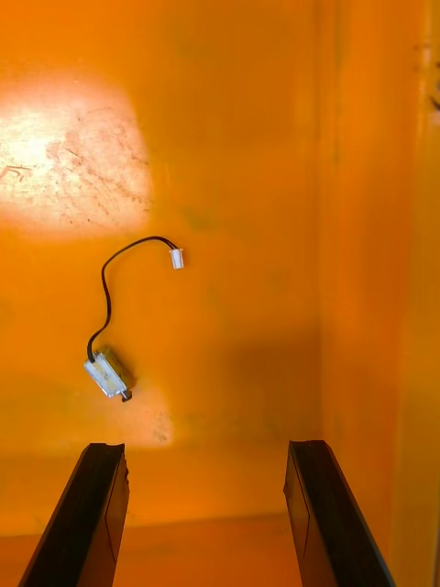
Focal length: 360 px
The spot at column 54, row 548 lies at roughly 0.070m from the camera.
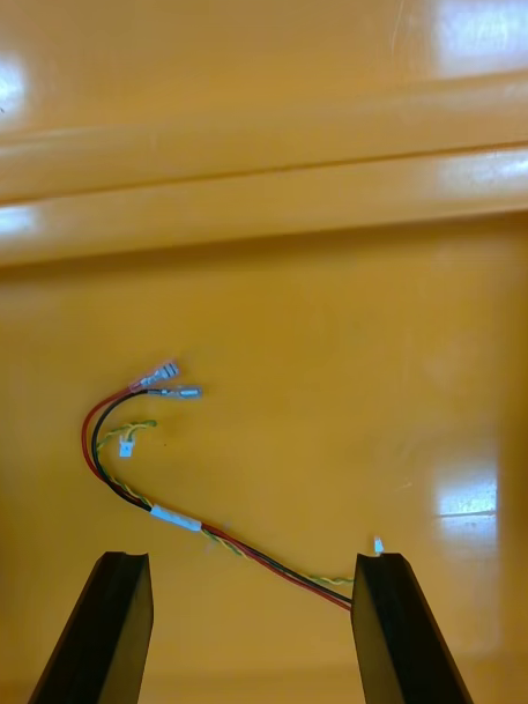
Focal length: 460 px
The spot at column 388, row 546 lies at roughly 0.222m from the camera.
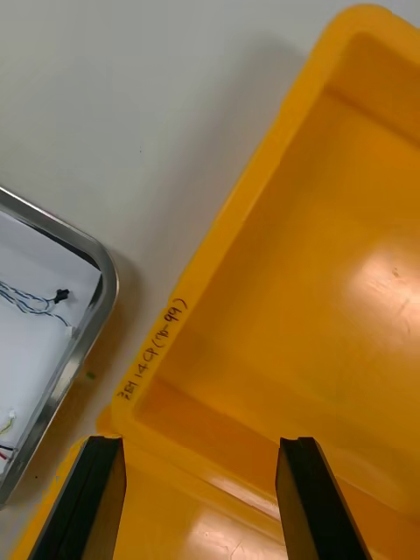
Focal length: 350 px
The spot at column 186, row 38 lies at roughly 0.259m from the camera.
